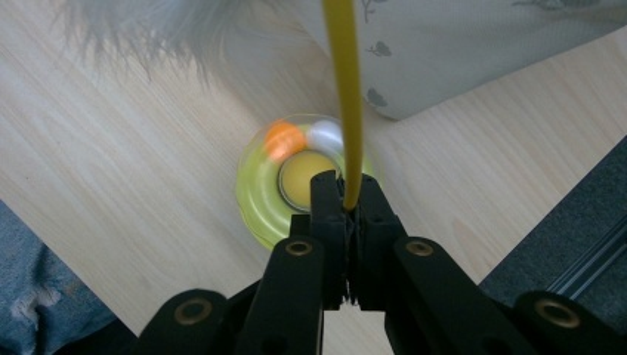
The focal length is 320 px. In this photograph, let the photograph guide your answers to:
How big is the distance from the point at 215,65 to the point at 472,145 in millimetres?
227

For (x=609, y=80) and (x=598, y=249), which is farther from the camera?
(x=598, y=249)

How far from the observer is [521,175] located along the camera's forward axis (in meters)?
0.284

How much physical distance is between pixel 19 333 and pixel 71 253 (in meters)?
0.092

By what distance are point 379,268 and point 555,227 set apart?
116.9cm

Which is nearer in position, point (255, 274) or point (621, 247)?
point (255, 274)

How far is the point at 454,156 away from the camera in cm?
27.7

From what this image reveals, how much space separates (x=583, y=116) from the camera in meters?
0.291

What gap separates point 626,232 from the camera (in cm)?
100.8

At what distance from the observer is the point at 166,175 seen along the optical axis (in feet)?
0.828

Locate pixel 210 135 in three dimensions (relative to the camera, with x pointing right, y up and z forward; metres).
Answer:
(-0.081, 0.033, 0.256)

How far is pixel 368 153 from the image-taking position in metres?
0.269

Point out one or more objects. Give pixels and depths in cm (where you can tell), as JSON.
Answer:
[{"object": "grey fabric box", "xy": [459, 45], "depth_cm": 14.6}, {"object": "yellow round toy dish", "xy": [262, 195], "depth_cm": 17.3}, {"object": "white feather", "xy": [148, 30], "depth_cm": 25.0}, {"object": "thin yellow wand", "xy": [345, 89]}]

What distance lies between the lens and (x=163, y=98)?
25.2 centimetres

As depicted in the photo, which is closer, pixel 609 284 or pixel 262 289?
pixel 262 289

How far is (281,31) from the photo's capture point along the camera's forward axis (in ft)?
0.858

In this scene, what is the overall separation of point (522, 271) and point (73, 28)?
117.0 centimetres

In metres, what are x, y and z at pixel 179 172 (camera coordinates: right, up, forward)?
(-0.105, 0.004, 0.253)
